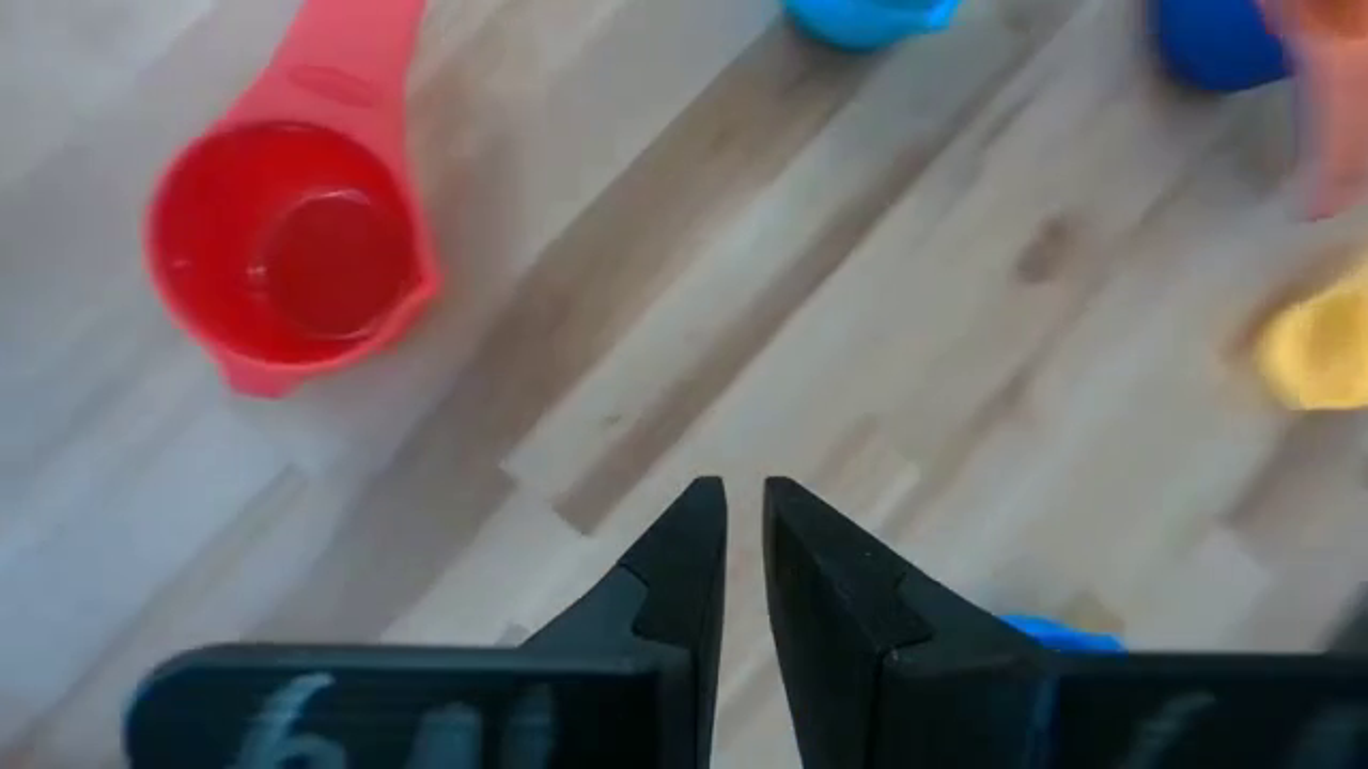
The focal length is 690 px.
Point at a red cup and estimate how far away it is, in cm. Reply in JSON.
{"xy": [291, 257], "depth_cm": 24.0}
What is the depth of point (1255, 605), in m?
0.340
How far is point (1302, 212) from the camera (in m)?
0.334
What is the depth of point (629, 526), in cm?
27.4
